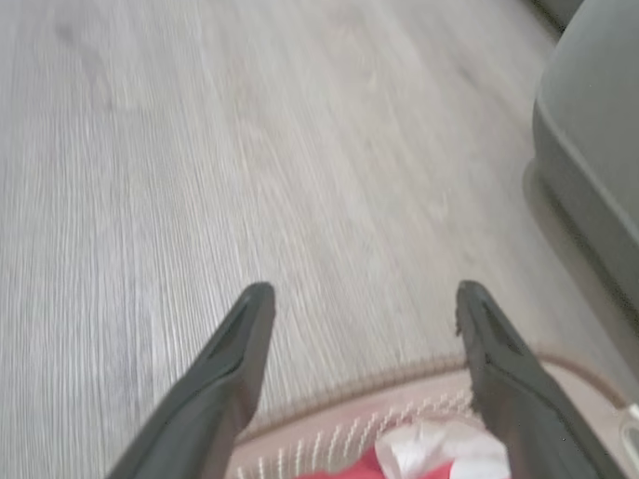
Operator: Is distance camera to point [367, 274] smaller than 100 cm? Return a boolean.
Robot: true
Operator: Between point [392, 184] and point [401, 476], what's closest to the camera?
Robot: Point [401, 476], by the look of it.
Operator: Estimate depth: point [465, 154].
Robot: Around 58.6 cm.
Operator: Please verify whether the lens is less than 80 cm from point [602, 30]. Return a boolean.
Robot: true
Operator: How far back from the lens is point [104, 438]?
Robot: Roughly 37.1 cm.
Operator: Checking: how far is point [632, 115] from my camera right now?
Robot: The depth is 36.8 cm.
